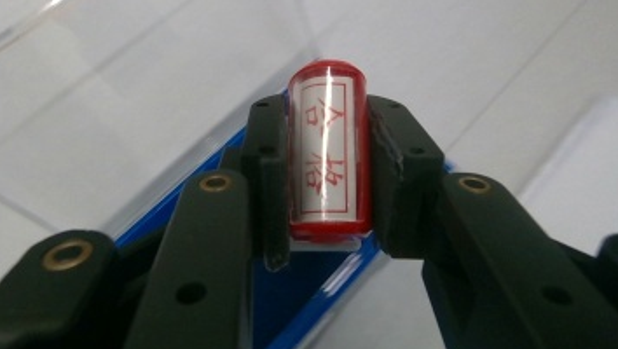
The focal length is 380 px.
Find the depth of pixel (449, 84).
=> 201mm
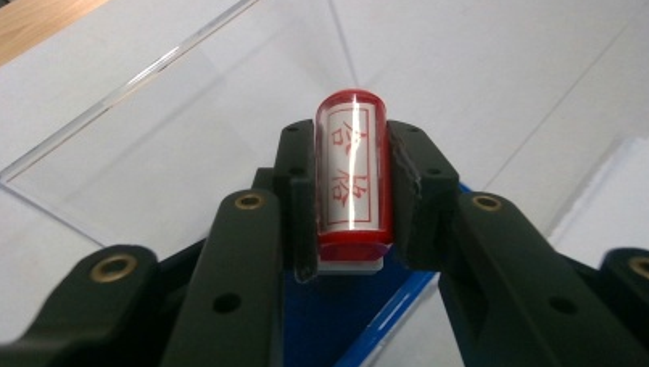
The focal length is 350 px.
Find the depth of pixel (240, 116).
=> 217mm
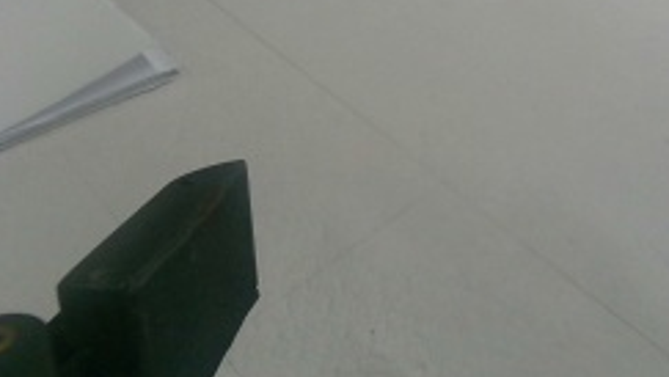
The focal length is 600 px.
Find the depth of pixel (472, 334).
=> 170mm
